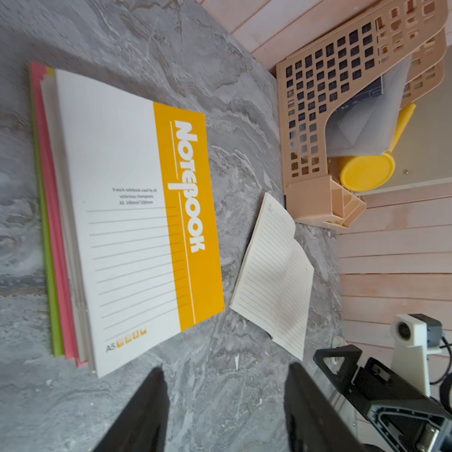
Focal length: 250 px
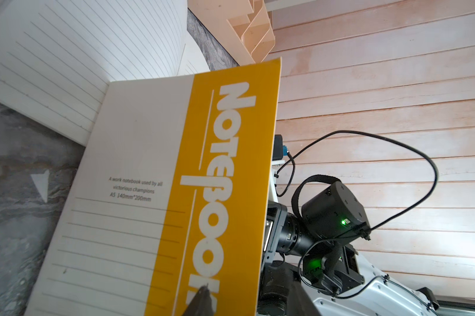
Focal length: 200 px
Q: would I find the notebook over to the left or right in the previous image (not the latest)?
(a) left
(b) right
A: a
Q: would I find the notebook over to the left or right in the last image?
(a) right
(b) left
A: b
